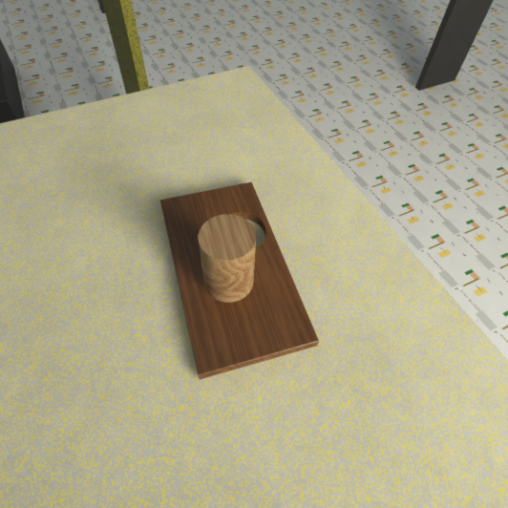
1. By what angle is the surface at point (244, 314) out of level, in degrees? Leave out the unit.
0
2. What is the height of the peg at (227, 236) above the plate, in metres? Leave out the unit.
0.061
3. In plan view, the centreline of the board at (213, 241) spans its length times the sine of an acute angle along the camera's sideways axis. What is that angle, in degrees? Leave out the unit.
20
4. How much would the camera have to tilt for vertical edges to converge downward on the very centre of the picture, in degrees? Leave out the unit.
35
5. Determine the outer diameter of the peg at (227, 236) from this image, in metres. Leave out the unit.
0.041
